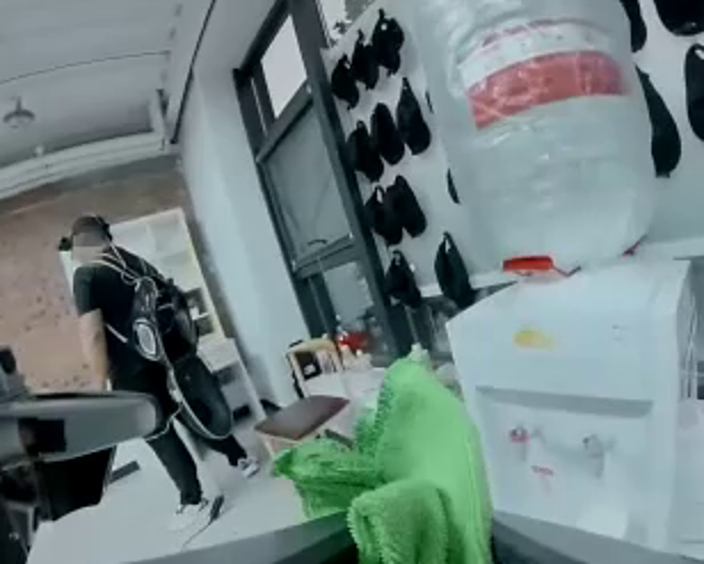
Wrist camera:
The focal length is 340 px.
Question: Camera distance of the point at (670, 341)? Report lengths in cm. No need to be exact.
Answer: About 23 cm

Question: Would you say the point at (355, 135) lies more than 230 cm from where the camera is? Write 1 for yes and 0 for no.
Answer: 0

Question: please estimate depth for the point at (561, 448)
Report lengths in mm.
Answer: About 376 mm

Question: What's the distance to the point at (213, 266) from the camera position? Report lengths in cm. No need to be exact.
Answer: About 308 cm

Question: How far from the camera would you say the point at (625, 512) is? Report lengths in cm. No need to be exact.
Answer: About 29 cm

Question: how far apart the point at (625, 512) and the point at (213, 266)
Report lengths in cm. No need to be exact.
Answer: About 323 cm

